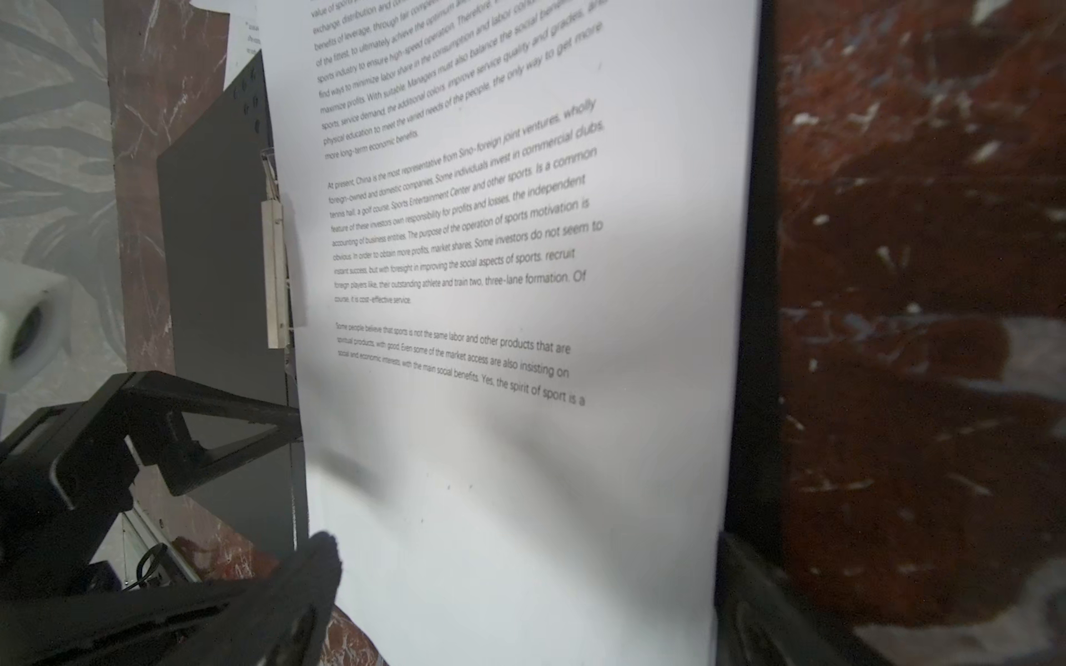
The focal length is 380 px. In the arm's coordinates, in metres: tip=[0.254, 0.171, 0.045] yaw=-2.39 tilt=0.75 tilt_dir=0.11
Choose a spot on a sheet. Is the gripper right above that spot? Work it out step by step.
Sheet: at (512, 149)
Going straight down, the gripper lands at: (574, 501)
Error right in the image ≈ -0.023 m
Error up in the image ≈ 0.107 m
Image right, in the arm's axes = (cos(yaw), sin(yaw)) = (cos(-2.39), sin(-2.39)) = (-0.731, -0.683)
Image up, in the arm's axes = (-sin(yaw), cos(yaw)) = (0.683, -0.731)
Move = error right * image right + error up * image up = -0.023 * (-0.731, -0.683) + 0.107 * (0.683, -0.731) = (0.090, -0.063) m
Goal = tip + move = (0.254, 0.171) + (0.090, -0.063) = (0.344, 0.108) m
Length of the move = sqrt(0.090^2 + (-0.063)^2) = 0.110 m
Lined up (within 0.02 m)? 0.110 >= 0.02, so no
